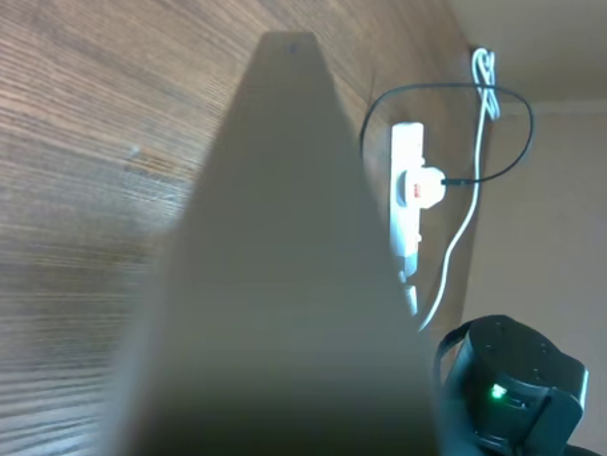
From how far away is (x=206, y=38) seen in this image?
30.1cm

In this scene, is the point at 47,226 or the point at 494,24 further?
the point at 494,24

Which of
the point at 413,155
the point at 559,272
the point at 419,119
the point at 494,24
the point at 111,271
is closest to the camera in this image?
the point at 111,271

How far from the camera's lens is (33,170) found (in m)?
0.22

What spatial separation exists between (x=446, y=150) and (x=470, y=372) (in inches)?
21.50

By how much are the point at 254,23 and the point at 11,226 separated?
0.23 meters

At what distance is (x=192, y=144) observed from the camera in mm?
301

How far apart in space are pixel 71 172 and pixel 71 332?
0.301 ft

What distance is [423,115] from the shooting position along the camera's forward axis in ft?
2.09

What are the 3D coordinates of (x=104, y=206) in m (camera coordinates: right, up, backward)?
(-0.118, 0.013, -0.252)

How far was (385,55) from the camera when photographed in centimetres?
51.8

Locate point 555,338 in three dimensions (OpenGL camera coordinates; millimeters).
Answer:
(495, -216, -852)

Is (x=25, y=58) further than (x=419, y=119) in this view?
No

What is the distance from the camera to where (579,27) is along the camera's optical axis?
2.210ft

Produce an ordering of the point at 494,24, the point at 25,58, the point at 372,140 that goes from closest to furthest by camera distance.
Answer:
the point at 25,58 → the point at 372,140 → the point at 494,24

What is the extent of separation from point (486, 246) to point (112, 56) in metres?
0.89

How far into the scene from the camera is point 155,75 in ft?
0.89

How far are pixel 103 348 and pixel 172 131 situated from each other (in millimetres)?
146

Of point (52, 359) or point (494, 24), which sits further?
point (494, 24)

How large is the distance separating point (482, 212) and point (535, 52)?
343 millimetres

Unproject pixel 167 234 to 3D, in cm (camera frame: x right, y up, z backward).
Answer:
(-9.3, -0.4, -29.1)

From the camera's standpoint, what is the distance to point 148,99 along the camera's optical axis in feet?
0.88

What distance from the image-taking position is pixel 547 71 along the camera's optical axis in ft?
2.67
